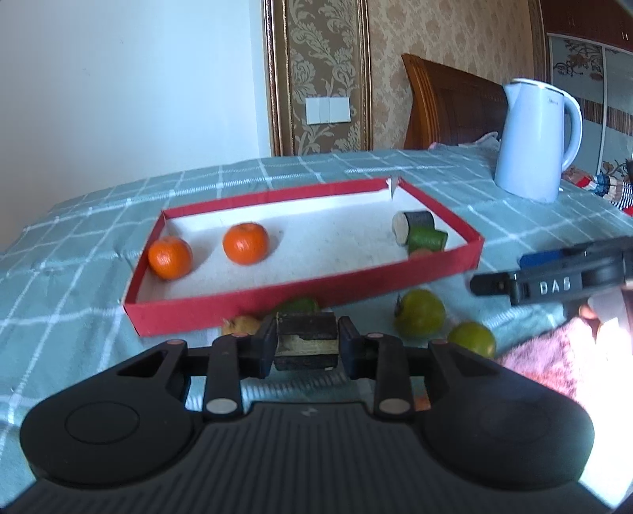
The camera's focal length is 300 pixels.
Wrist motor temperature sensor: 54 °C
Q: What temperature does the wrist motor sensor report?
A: The wrist motor sensor reports 54 °C.
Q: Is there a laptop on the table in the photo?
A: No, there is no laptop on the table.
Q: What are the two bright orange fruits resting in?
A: The two orange fruits are in the shallow box with red sides and a white inside.
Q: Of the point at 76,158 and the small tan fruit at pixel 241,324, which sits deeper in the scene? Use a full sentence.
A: In this photo, of the point at 76,158 and the small tan fruit at pixel 241,324, the more distant one is the point at 76,158.
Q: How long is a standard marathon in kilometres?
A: A standard marathon is 42.195 kilometres long.
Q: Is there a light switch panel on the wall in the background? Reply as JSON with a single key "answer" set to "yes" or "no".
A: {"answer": "yes"}
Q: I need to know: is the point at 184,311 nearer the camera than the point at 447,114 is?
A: Yes
